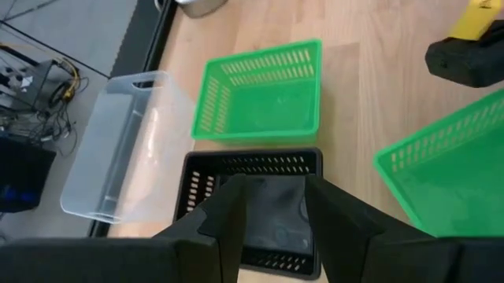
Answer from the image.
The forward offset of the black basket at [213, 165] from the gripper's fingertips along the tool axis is 17.8 cm.
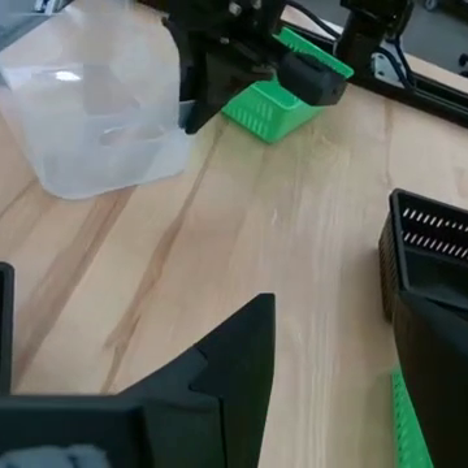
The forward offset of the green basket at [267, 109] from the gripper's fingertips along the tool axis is 33.4 cm.
